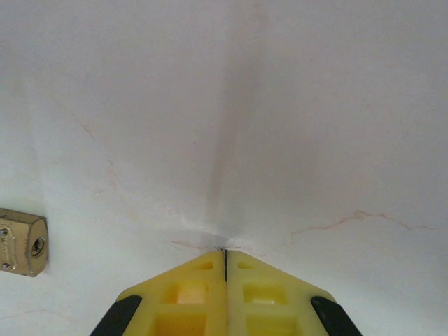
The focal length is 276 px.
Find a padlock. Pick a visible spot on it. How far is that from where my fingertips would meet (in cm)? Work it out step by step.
Where the fingertips would meet: at (226, 266), depth ≈ 9.4 cm
Padlock: at (21, 241), depth ≈ 12.3 cm
Ahead = object depth - fingertip depth = 12.3 - 9.4 = 2.9 cm
Right of the fingertips ≈ -9.3 cm
Down from the fingertips ≈ 0.0 cm
Straight-line distance = sqrt(ahead^2 + right^2 + down^2) = sqrt(2.9^2 + (-9.3)^2 + 0.0^2) = 9.7 cm
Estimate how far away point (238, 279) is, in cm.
7.2
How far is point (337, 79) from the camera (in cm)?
10.0
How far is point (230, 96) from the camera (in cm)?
10.7
